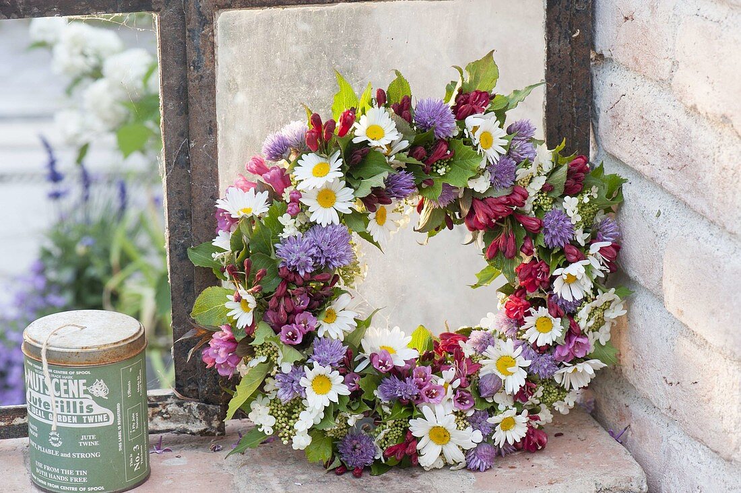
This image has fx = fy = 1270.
Operator: Give me the depth of the white daisy flower near x=442, y=438.
Robot: Approx. 91 cm
Operator: What's the distance to the metal twine tin near x=87, y=402 from the camera position?
Robot: Approx. 86 cm
Operator: Give me the range from the camera to the floral wreath near x=397, y=367.
Robot: Approx. 91 cm
Operator: Distance of the green leaf near x=247, y=387 from the lens?
Robot: Approx. 89 cm
Operator: distance camera the tin lid near x=83, y=338
Robot: Approx. 87 cm
Operator: Pixel x=285, y=379 is how far from the camera?
Robot: Approx. 89 cm
Operator: the depth at pixel x=711, y=265?
Robot: Approx. 82 cm
Operator: Depth to pixel x=268, y=171, please.
Robot: Approx. 90 cm
